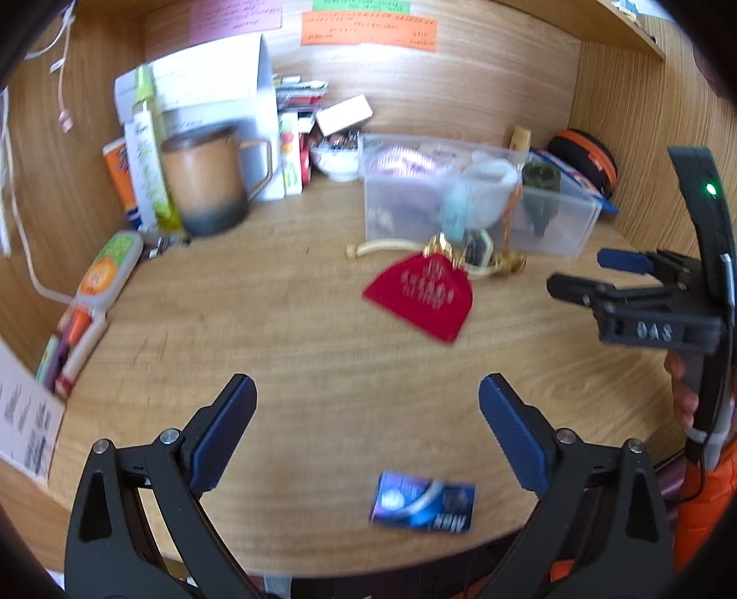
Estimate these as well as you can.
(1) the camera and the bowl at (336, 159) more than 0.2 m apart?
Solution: Yes.
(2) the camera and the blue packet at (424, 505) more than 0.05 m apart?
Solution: Yes.
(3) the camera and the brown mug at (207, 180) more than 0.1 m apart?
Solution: Yes.
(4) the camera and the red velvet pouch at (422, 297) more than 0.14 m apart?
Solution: Yes.
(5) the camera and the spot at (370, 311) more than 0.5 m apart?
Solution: No.
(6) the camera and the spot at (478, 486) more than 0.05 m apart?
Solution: Yes.
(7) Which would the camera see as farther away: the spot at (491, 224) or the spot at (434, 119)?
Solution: spot at (434, 119)
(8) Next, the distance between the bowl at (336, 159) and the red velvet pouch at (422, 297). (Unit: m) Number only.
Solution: 0.242
